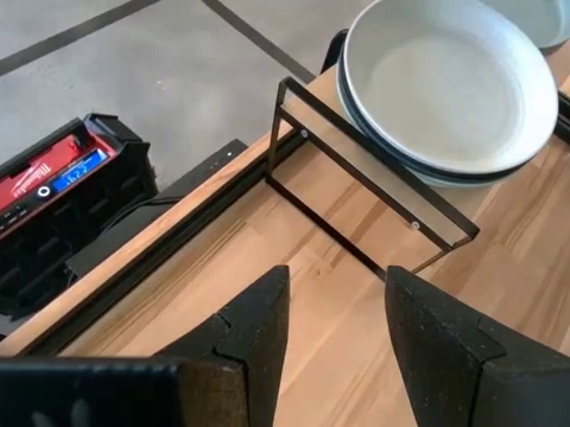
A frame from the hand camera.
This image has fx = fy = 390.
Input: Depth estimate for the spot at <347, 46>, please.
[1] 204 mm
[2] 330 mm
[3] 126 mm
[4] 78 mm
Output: 2
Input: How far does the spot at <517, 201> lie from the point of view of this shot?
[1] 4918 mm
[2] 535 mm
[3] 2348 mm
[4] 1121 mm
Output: 2
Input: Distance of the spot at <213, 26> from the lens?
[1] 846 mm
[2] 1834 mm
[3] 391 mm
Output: 2
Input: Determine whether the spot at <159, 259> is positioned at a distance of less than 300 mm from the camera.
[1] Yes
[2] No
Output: 2
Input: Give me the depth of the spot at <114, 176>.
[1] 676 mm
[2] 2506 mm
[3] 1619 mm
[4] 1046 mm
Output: 4
